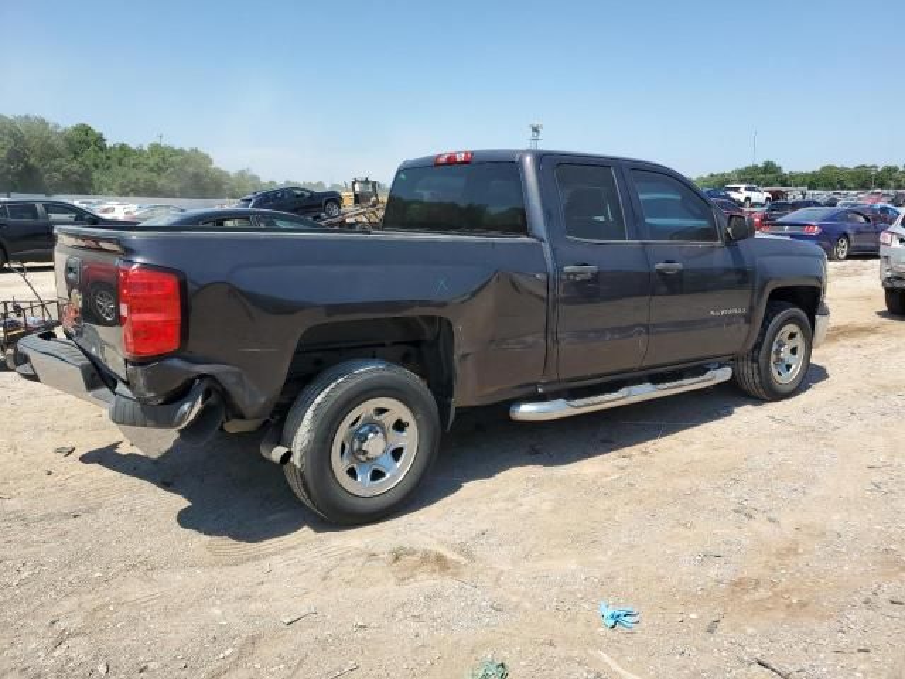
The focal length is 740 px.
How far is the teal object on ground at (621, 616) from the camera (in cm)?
308.6
